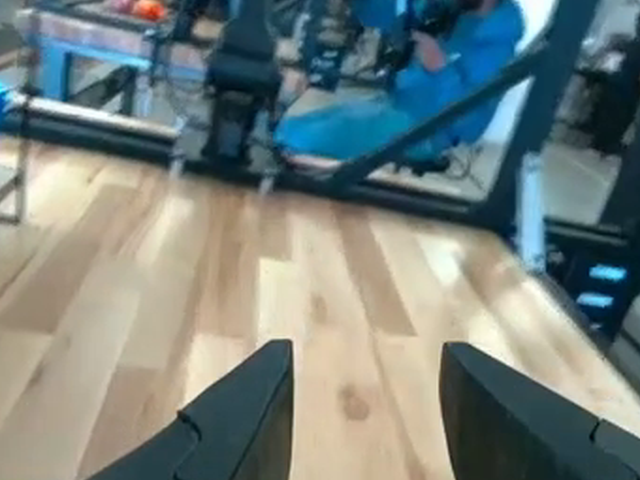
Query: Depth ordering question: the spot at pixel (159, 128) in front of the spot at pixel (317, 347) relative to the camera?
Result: nope
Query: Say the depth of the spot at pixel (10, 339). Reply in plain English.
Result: Around 38 cm.
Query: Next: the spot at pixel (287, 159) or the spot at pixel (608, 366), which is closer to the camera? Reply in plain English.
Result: That's the spot at pixel (608, 366).
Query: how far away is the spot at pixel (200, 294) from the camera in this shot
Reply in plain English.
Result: Roughly 49 cm.
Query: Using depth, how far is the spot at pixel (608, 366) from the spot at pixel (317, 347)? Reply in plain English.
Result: Roughly 28 cm.
